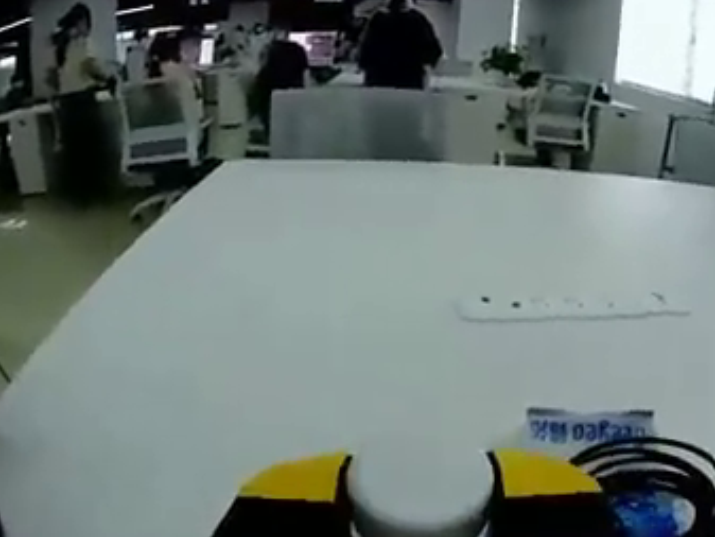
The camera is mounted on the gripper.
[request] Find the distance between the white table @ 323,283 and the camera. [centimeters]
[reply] about 50.4 centimeters
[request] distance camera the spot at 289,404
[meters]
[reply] about 0.341 meters
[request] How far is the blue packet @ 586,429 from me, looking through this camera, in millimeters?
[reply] about 276 millimeters
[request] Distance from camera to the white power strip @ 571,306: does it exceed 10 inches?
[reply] yes
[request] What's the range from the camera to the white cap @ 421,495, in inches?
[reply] about 3.3 inches
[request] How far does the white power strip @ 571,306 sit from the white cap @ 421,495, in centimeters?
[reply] about 42.8 centimeters
